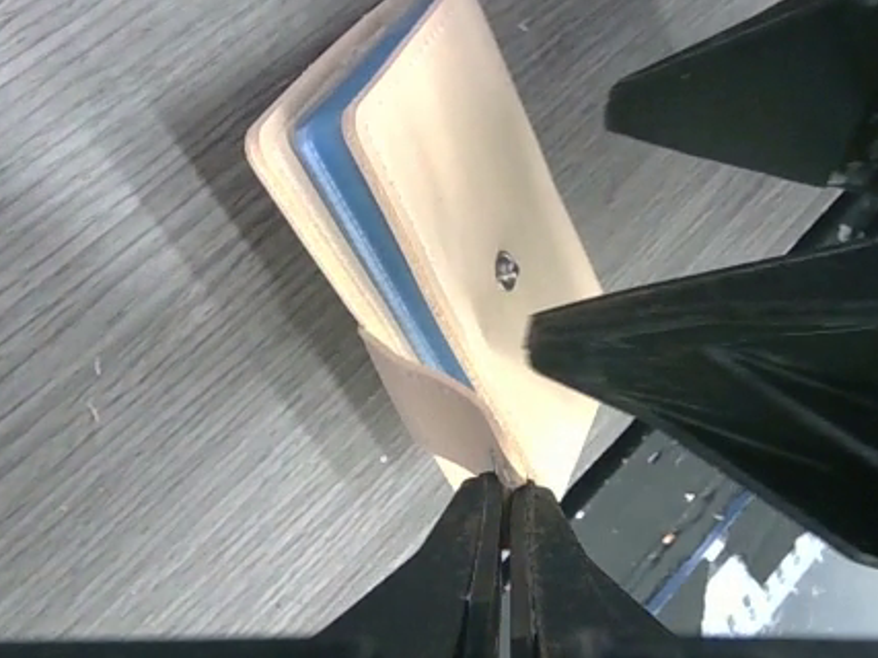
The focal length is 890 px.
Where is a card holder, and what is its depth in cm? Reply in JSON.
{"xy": [397, 161], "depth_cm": 15.8}
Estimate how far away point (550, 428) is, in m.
0.201
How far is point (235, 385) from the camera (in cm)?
20.1
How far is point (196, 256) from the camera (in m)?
0.188
